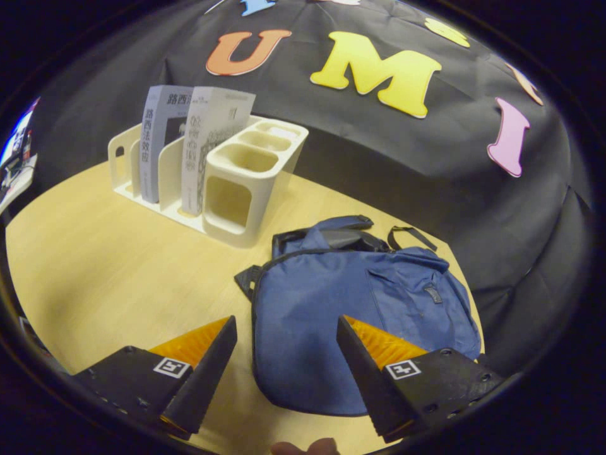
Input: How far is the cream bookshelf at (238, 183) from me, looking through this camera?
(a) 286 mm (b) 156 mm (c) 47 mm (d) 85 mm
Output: a
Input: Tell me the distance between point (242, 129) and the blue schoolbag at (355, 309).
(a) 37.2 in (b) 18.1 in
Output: b
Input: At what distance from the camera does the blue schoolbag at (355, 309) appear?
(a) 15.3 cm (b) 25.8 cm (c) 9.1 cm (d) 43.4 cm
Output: b
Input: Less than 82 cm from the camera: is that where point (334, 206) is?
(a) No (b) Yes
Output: b
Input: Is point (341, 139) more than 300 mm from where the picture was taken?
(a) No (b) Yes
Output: b
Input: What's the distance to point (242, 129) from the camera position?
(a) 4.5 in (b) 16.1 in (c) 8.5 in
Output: b
